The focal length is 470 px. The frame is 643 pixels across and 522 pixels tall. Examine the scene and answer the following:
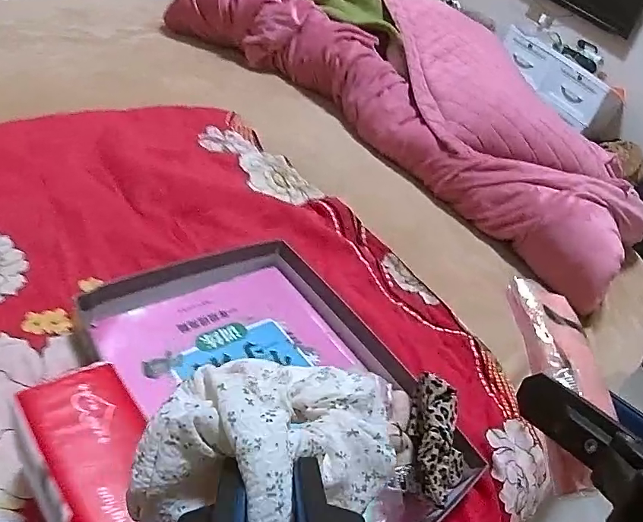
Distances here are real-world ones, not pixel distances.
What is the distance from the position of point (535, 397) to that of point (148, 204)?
1.507ft

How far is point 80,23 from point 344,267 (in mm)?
1065

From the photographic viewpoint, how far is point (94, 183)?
19.95 inches

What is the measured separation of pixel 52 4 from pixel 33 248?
4.096 feet

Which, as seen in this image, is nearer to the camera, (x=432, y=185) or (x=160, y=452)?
(x=160, y=452)

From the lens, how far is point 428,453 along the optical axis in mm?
306

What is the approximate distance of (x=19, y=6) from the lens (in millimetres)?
1098

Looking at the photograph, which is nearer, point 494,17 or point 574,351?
point 574,351

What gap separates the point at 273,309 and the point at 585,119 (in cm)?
188.3

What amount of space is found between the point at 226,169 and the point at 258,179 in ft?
0.15

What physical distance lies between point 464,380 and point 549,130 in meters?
0.65

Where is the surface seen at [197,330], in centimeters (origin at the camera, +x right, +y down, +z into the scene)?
(-10.7, 5.9, 39.2)

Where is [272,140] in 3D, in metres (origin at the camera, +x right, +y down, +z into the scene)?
(-0.076, -0.201, 0.751)

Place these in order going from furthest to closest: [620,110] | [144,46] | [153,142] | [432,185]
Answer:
1. [620,110]
2. [144,46]
3. [432,185]
4. [153,142]

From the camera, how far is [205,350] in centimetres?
37.9

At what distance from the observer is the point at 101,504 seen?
18.4 centimetres

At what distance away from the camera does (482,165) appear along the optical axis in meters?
0.74

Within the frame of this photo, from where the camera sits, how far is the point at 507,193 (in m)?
0.70

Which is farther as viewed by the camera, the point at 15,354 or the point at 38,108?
the point at 38,108

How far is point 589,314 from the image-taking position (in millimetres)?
693

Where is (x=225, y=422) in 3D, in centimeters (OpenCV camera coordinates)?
(-2.3, 3.8, 10.5)

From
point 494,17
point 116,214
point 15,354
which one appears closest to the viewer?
point 15,354

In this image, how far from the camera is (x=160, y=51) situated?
0.96m
